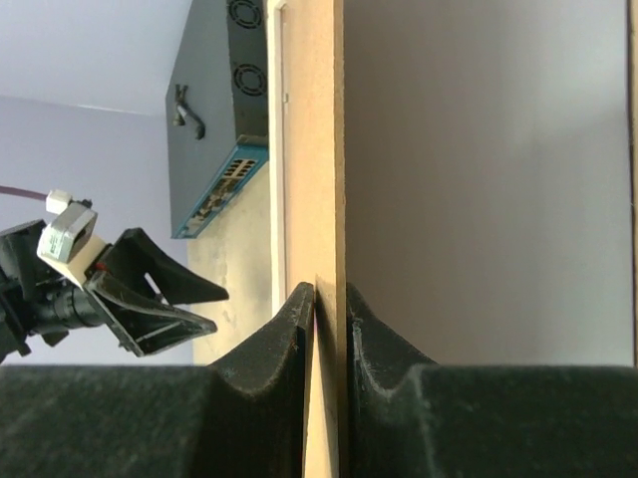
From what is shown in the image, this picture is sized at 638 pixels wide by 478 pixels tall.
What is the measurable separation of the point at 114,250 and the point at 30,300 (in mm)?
104

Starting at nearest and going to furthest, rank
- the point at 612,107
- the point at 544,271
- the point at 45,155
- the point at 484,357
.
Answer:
the point at 612,107, the point at 544,271, the point at 484,357, the point at 45,155

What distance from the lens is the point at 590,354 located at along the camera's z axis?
0.532 ft

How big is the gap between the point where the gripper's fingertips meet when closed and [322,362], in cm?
3.2

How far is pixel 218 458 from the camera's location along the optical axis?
0.04 metres

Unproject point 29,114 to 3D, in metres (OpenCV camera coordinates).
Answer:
(-0.586, -0.253, 0.887)

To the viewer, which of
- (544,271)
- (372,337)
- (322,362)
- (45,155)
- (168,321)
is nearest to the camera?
(372,337)

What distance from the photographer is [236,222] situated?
590 mm

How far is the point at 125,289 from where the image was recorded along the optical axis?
0.41 metres

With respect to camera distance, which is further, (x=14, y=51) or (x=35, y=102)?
(x=35, y=102)

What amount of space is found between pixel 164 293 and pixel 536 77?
417 mm

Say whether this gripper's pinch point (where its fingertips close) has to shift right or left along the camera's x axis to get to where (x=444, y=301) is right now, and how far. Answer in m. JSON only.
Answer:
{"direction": "right", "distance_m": 0.066}

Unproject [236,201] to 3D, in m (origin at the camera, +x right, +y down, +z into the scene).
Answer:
(-0.110, -0.050, 0.588)

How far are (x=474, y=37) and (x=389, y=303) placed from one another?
6.30 inches

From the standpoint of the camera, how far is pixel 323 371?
0.12 m

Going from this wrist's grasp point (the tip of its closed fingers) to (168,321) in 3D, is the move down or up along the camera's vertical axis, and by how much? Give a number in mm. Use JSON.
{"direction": "down", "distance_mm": 64}

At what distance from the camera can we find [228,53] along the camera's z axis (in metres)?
0.45

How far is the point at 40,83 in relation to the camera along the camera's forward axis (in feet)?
2.73

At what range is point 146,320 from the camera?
430mm

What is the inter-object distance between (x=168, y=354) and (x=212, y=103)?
581 millimetres

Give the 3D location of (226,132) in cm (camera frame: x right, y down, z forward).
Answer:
(-9.7, -11.2, 46.2)

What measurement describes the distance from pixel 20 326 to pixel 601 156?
1.680 ft

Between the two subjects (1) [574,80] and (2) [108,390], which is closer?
(2) [108,390]

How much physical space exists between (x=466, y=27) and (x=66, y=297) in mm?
431

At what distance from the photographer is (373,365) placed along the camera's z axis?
0.254 ft

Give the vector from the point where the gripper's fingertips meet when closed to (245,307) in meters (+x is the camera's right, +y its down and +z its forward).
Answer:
(-0.096, 0.070, 0.411)
